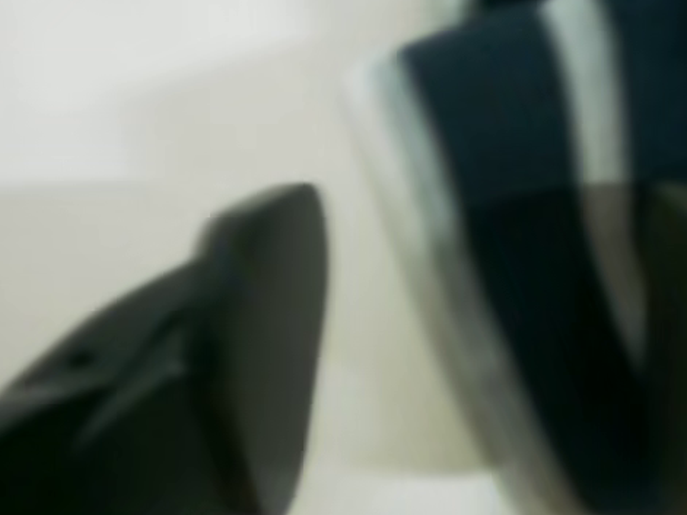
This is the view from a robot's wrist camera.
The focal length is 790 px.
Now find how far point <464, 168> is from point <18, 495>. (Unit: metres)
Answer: 0.085 metres
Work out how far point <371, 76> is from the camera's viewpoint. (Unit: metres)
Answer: 0.138 metres
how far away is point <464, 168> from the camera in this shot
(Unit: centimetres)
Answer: 13.3 centimetres
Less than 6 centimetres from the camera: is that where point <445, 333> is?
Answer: nope
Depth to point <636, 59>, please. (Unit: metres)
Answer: 0.122 metres
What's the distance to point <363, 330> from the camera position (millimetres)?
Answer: 149 millimetres
